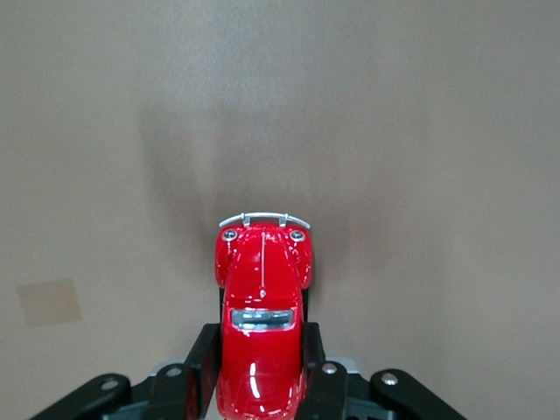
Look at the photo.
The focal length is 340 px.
> which one closer to camera, pixel (199, 274) or pixel (200, 395)? Return JSON.
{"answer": "pixel (200, 395)"}
> How far away from the viewer does pixel (221, 146) sit, in centimetres? Return JSON.
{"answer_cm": 16.4}
> I want to know how far pixel (476, 41) is from pixel (178, 206). Answer in centimetres. Return JSON.
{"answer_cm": 16.4}
> Please report the distance between the lens and pixel (476, 41). Answer in centimetres. Return JSON.
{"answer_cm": 16.0}
> So how far is pixel (221, 146) from pixel (150, 136), in centimetres? Return JSON.
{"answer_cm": 3.4}
